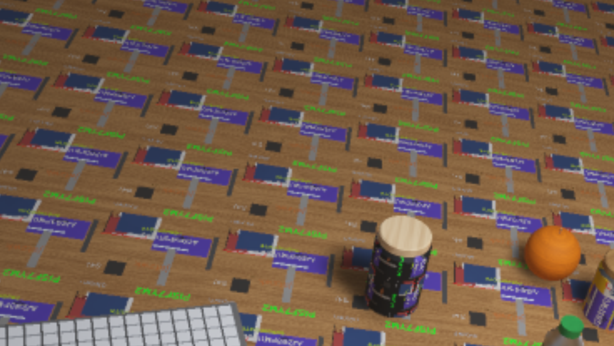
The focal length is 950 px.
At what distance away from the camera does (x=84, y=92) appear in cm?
165.0

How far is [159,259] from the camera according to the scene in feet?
4.430

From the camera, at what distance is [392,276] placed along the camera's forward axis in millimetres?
1249

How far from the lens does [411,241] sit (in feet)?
4.054

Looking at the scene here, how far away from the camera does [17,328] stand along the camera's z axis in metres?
1.206

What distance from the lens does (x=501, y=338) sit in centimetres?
128.8

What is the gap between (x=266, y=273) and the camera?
134.9cm

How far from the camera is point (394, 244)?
1.227m

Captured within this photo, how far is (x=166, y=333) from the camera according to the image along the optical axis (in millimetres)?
1224
